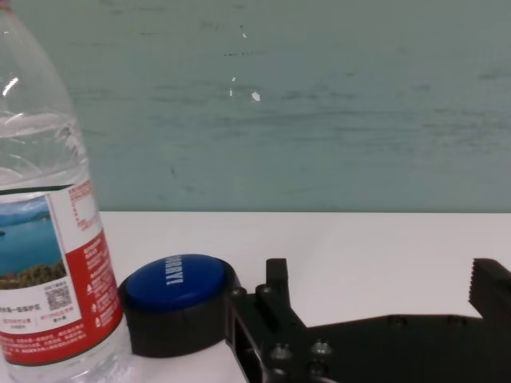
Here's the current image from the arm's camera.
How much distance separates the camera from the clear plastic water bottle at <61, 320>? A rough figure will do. It's 24 cm away.
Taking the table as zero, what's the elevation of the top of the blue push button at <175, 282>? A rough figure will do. Its top is 4 cm up.
